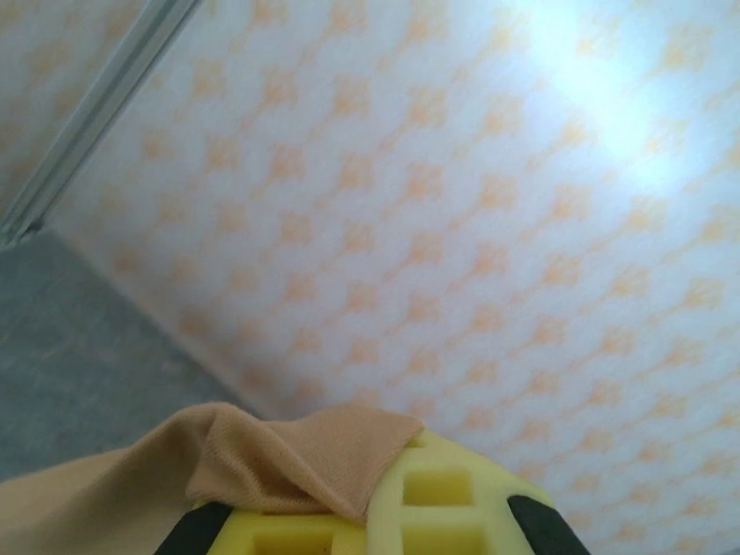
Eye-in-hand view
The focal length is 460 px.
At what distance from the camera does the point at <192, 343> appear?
The depth is 75.3 centimeters.
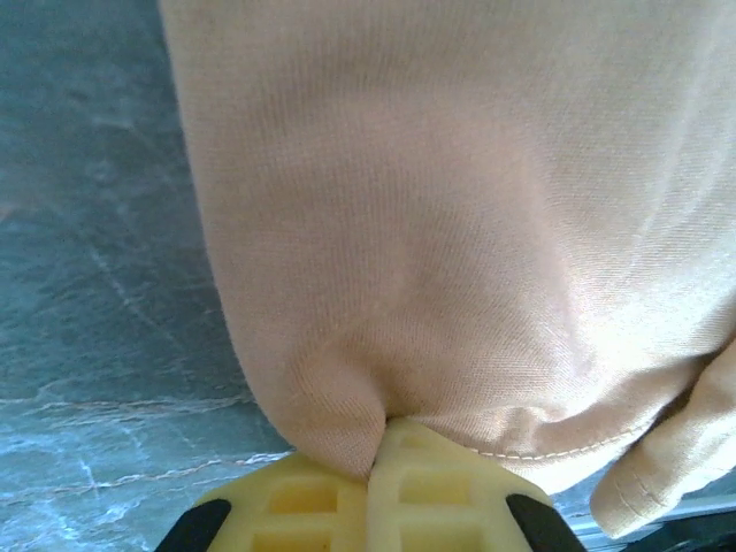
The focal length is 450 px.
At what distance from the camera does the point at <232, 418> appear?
The depth is 8.4 centimeters.
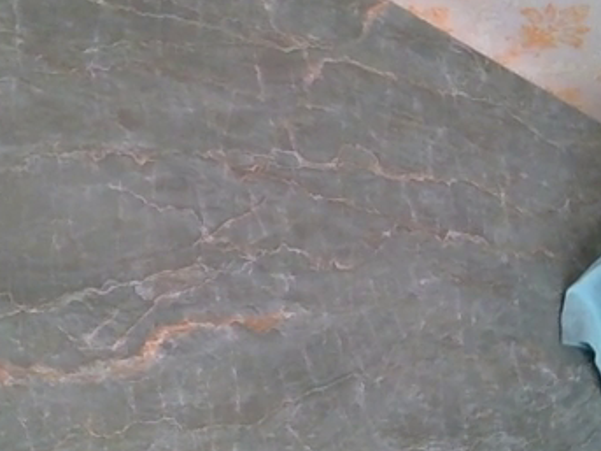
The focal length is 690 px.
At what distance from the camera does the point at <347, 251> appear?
The depth is 41.4 centimeters.
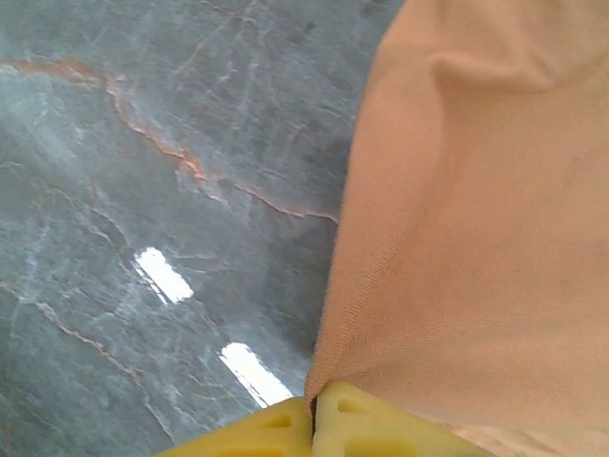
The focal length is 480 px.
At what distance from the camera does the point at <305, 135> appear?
The depth is 15.2 centimeters.
